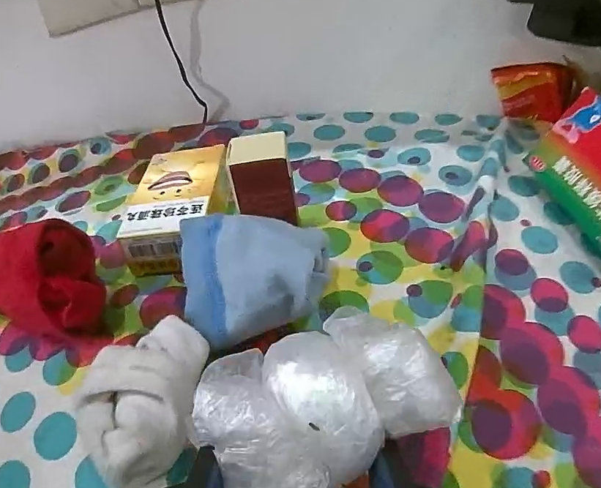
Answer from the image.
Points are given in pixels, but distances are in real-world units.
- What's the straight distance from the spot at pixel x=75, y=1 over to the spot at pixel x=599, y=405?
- 42.9 centimeters
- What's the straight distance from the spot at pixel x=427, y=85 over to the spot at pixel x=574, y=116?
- 13.4 centimeters
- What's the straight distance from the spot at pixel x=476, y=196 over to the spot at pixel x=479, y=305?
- 8.7 centimeters
